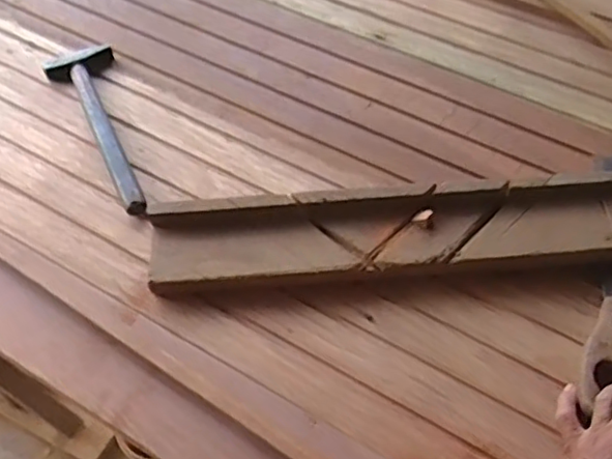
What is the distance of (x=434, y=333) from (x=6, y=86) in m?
0.655

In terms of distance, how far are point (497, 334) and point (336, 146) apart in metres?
0.305

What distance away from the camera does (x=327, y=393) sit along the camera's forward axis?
608 millimetres

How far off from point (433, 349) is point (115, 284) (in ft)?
1.118

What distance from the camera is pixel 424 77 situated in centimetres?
85.6

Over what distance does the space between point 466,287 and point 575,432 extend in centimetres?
17.8

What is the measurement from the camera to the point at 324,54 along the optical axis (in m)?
0.899

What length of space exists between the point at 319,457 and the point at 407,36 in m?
0.601

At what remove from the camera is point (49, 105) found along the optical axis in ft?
2.850

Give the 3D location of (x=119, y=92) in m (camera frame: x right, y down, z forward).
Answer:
(-0.243, -0.178, 0.876)

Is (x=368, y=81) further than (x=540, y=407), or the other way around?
(x=368, y=81)

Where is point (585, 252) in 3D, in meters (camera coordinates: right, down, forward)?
(0.292, 0.024, 0.655)

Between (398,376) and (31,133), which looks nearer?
(398,376)

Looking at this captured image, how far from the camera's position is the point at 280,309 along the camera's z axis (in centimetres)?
66.8

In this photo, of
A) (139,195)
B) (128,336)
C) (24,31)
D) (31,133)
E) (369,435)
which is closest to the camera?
(369,435)

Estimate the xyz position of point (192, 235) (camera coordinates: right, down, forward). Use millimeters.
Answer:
(-120, 8, 695)

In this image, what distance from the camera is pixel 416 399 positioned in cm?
59.9

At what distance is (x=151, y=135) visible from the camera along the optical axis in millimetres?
820

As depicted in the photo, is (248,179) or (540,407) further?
(248,179)

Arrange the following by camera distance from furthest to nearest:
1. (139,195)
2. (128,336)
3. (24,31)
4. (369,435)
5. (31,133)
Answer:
(24,31) > (31,133) > (139,195) > (128,336) > (369,435)

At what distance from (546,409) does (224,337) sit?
31.9 centimetres

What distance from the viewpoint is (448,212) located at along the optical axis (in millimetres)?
679

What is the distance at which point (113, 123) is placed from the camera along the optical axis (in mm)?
844
